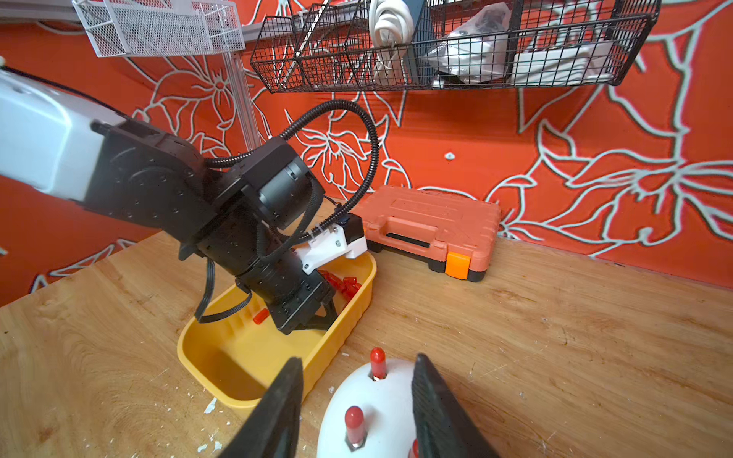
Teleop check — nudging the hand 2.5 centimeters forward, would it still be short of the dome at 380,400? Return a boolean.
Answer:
true
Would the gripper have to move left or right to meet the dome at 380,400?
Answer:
right
